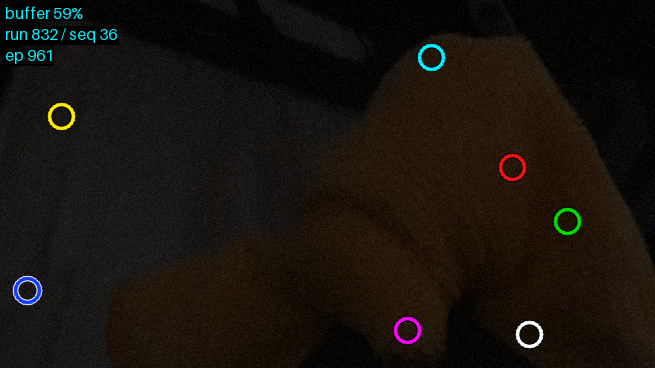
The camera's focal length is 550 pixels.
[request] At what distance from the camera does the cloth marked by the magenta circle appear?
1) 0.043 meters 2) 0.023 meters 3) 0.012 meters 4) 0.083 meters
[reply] 4
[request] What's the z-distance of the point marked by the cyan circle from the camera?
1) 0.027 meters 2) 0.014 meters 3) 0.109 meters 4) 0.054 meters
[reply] 3
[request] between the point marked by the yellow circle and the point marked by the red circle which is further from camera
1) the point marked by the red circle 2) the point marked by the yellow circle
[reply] 2
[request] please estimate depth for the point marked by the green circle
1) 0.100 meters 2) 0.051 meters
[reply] 1
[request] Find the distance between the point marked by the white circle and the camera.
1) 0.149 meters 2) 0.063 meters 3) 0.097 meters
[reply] 3
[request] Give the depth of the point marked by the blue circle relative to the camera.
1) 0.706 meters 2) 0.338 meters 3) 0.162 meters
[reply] 2
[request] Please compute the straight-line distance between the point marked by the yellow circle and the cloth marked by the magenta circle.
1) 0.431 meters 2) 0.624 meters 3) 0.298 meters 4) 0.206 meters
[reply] 1
